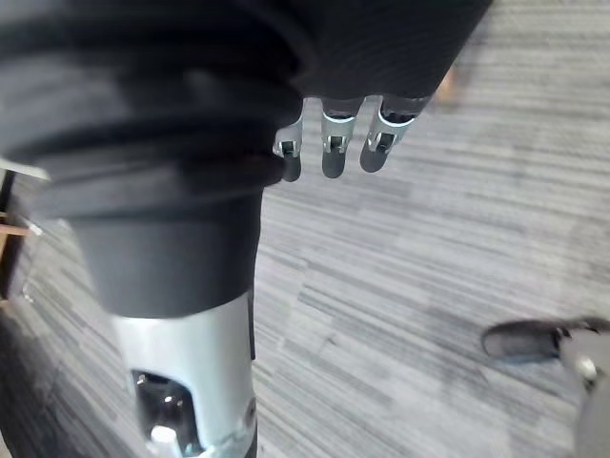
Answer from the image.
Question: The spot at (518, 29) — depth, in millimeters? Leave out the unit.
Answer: 584

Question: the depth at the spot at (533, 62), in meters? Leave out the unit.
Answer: 0.566

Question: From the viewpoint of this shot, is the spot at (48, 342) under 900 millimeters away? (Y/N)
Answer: N

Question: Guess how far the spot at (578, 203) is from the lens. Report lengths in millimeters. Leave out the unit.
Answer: 511

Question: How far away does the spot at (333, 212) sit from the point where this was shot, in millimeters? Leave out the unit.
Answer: 724

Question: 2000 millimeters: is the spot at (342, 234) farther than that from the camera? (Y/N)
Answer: N

